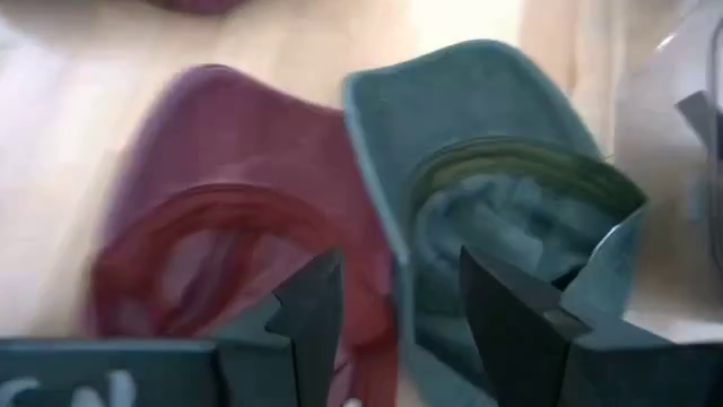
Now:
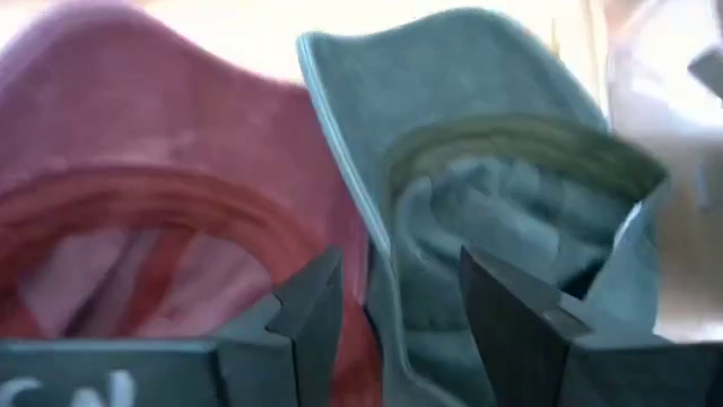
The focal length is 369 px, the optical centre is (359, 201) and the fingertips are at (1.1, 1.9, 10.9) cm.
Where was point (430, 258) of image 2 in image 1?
[442, 259]
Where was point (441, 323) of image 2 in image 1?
[448, 311]
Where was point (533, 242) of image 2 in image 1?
[530, 247]
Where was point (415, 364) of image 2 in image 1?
[423, 343]
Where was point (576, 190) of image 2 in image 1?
[572, 205]
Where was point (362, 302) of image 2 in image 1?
[385, 292]
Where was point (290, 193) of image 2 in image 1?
[333, 204]
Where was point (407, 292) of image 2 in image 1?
[421, 285]
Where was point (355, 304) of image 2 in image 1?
[378, 294]
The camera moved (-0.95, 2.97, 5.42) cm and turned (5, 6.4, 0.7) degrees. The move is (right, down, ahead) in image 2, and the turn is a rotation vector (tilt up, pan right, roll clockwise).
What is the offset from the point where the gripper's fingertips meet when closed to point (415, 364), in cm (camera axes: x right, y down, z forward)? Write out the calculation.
Match in image 1: (423, 343)
Lens distortion: small
Without the rotation = (423, 343) rotated by (-5, -6.4, -0.7) degrees = (385, 379)
Shift in x = 385 - 415 = -30 px
Pixels from centre = 385 - 359 = 26 px
Depth = (focal length * move right - pixels from centre * move ahead) / shift = (369 * (-0.95) - 26 * 5.42) / (-30) = (-350.55 - 140.92) / (-30) = -491.47 / (-30) = 16.4 cm
Right of the camera = (x - centre x) * depth / focal length = (415 - 359) * 16.4 / 369 = 2.5 cm
Down from the camera = (y - centre y) * depth / focal length = (364 - 201) * 16.4 / 369 = 7.2 cm
Offset = (right, down, depth) - fingertips = (2.5, 7.2, 16.4) - (1.1, 1.9, 10.9) = (1.4, 5.3, 5.5) cm
Between the fingers? no
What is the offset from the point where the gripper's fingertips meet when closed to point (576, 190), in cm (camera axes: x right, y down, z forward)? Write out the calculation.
Match in image 1: (572, 205)
Lens distortion: small
Without the rotation = (572, 205) rotated by (-5, -6.4, -0.7) degrees = (521, 234)
Shift in x = 521 - 576 = -55 px
Pixels from centre = 521 - 359 = 162 px
Depth = (focal length * move right - pixels from centre * move ahead) / shift = (369 * (-0.95) - 162 * 5.42) / (-55) = (-350.55 - 878.04) / (-55) = -1228.59 / (-55) = 22.3 cm
Right of the camera = (x - centre x) * depth / focal length = (576 - 359) * 22.3 / 369 = 13.1 cm
Down from the camera = (y - centre y) * depth / focal length = (190 - 201) * 22.3 / 369 = -0.7 cm
Offset = (right, down, depth) - fingertips = (13.1, -0.7, 22.3) - (1.1, 1.9, 10.9) = (12.0, -2.6, 11.4) cm
Between the fingers? no
